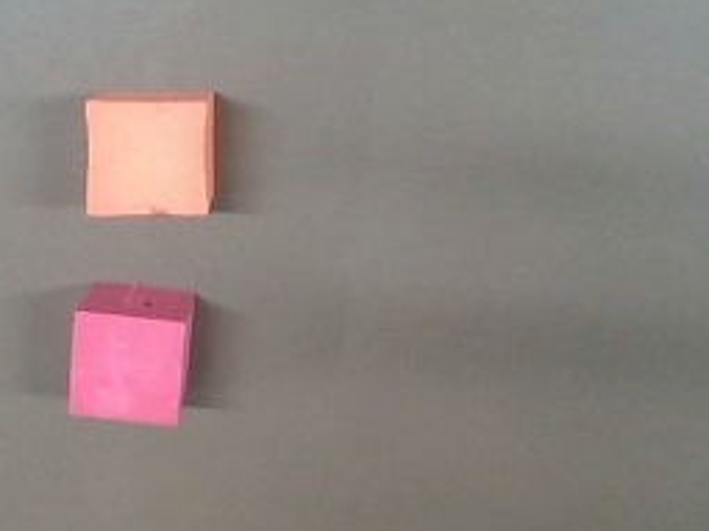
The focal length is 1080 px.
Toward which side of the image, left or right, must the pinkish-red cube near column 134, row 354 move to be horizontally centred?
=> right
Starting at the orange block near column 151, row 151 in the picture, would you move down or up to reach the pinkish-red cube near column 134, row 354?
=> down
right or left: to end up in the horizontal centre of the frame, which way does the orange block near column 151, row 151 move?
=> right
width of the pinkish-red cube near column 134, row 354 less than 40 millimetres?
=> no
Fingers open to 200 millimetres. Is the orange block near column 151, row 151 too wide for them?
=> no
